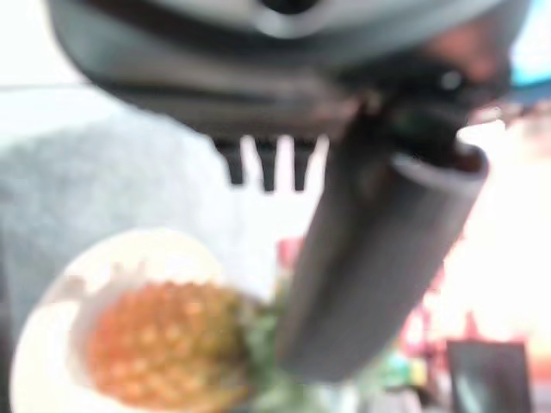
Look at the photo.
closest to cam between the surface at (336, 151) and the surface at (201, 352)? the surface at (336, 151)
Estimate the distance from the camera to the surface at (384, 339). Roughly is fine. ~8 cm
How far off is the surface at (10, 144) from whoever took this picture? Roughly is fine. ~16 cm
What distance separates the surface at (57, 278) from the camera? Roughly is fine. ~17 cm
